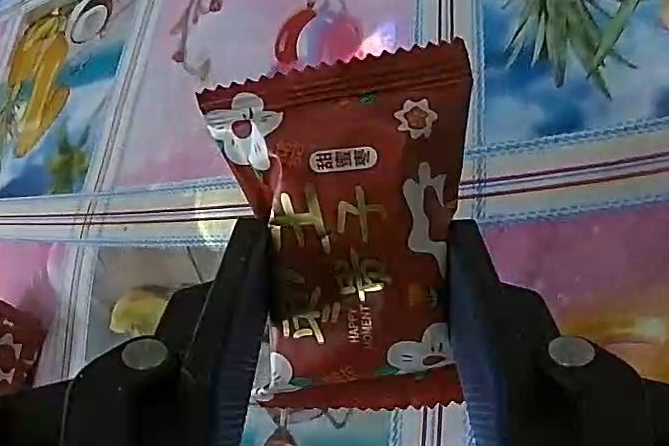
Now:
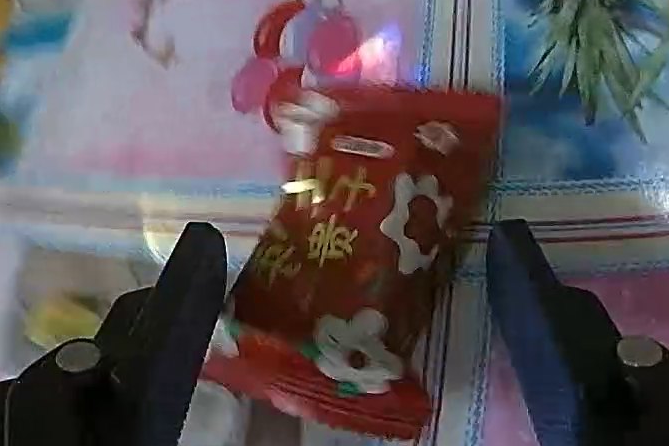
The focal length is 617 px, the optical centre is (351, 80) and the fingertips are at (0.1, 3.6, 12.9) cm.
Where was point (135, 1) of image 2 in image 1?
[173, 27]
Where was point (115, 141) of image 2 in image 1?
[169, 151]
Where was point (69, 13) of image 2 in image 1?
[118, 45]
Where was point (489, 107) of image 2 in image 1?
[466, 83]
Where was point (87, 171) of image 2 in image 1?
[147, 180]
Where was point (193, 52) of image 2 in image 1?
[226, 66]
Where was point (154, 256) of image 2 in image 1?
[210, 246]
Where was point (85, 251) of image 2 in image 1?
[152, 247]
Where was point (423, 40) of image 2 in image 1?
[413, 31]
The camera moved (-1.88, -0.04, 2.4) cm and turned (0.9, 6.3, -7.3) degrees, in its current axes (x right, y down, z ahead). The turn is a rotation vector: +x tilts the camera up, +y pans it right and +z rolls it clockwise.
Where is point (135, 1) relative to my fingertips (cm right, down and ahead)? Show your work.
Same point in image 1: (173, 27)
Lens distortion: too large to triangulate
Estimated depth: about 21.9 cm
Right of the camera: about -8.1 cm
Down from the camera: about -2.9 cm
Offset = (right, down, depth) - fingertips = (-8.1, -2.9, 21.9) - (0.1, 3.6, 12.9) = (-8.2, -6.5, 9.0) cm
Between the fingers? no
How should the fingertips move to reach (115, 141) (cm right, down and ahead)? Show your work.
Same point in image 1: (169, 151)
Lens distortion: too large to triangulate
Estimated depth: about 18.4 cm
Right of the camera: about -7.4 cm
Down from the camera: about 1.9 cm
Offset = (right, down, depth) - fingertips = (-7.4, 1.9, 18.4) - (0.1, 3.6, 12.9) = (-7.5, -1.7, 5.5) cm
Between the fingers? no
